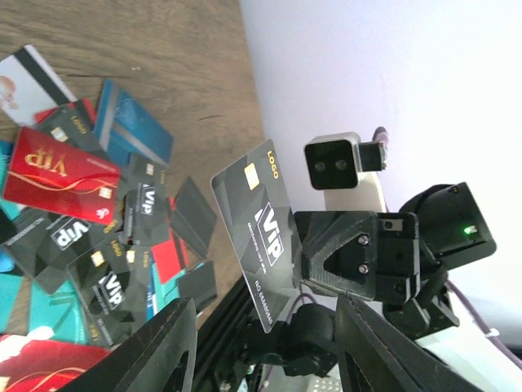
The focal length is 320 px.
How much does the red VIP card at (53, 177) measure along its longest side (centimetres)? -> I'd say 8 centimeters.
What would you say the width of the red VIP card at (53, 177) is (centimetres)? -> I'd estimate 5 centimeters.
